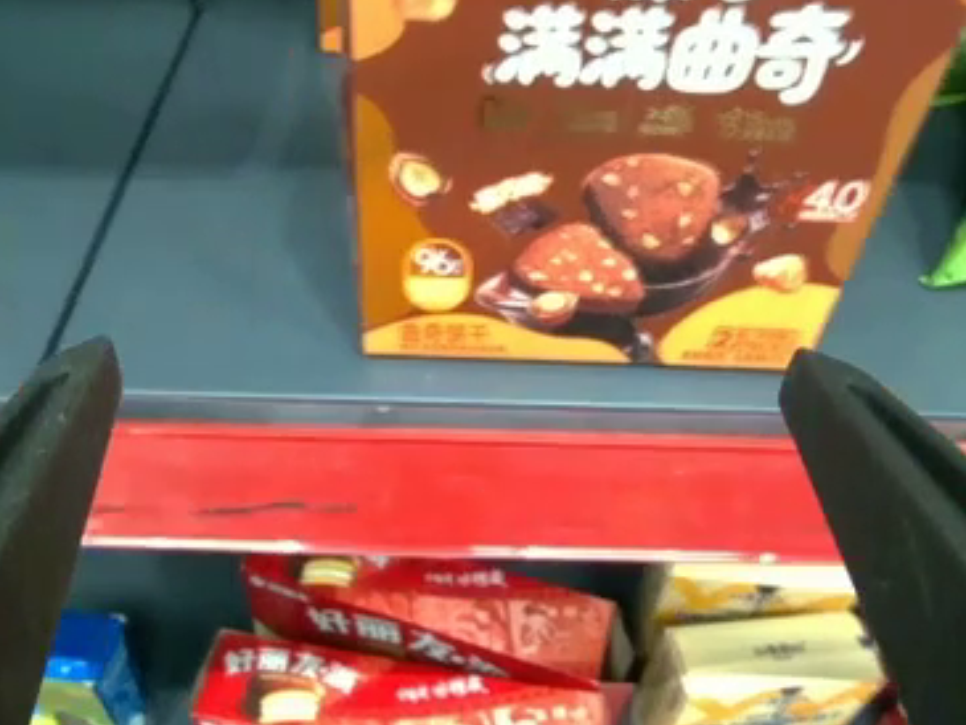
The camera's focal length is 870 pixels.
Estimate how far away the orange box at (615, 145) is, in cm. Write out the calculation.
True span ≈ 14.5 cm
Opposite edges: (353, 145), (914, 145)
Span in pixels = 914 − 353 = 561 px
Depth = focal length × true span ÷ span in pixels = 870 × 14.5 ÷ 561 = 22.5 cm
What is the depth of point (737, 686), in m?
0.515
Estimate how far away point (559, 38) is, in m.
0.202
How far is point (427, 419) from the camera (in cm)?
26.9
